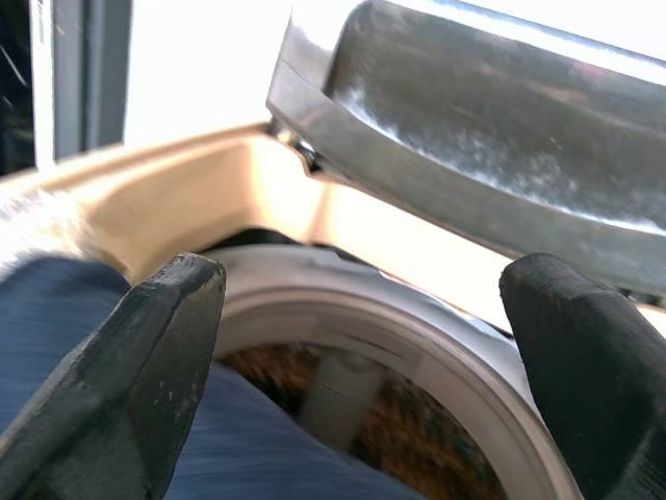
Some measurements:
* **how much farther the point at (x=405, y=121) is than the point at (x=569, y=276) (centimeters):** 27
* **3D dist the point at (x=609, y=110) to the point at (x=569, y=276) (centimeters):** 29
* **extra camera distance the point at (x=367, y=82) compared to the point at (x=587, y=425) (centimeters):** 29
